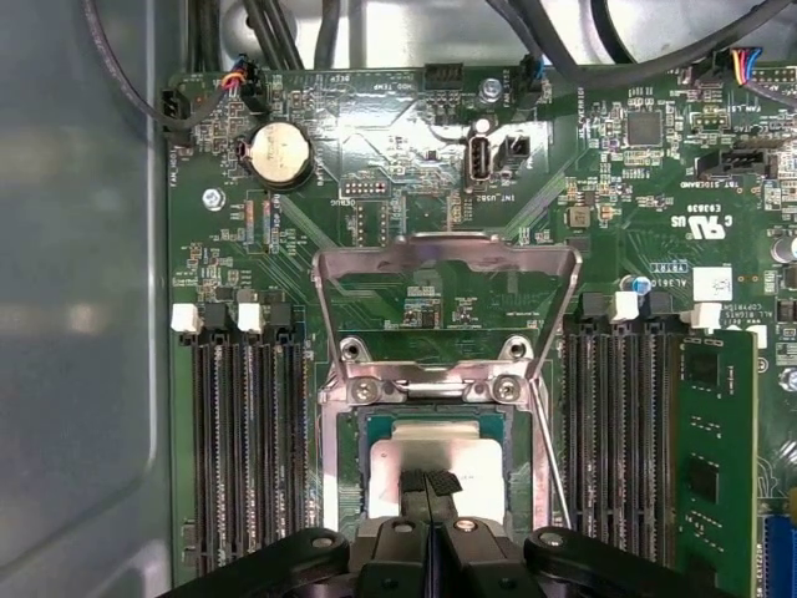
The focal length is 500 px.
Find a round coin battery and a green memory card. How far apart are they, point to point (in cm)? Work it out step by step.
Round coin battery: at (277, 153), depth ~ 16.2 cm
Green memory card: at (716, 462), depth ~ 14.2 cm
Gap in the image plane ~ 16.3 cm
Depth gap = 16.2 - 14.2 = 2.0 cm
Distance = sqrt(gap in the image plane**2 + depth gap**2) = sqrt(16.3**2 + 2.0**2) = 16.4 cm
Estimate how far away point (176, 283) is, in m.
0.168
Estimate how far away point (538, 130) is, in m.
0.167
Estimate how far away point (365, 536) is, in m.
0.112
